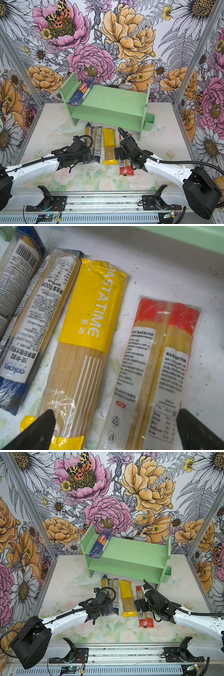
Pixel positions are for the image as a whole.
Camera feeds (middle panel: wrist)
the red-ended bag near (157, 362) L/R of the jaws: right
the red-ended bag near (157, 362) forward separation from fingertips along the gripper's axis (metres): 0.06
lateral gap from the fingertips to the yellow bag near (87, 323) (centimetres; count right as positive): -4
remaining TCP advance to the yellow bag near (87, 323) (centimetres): 11
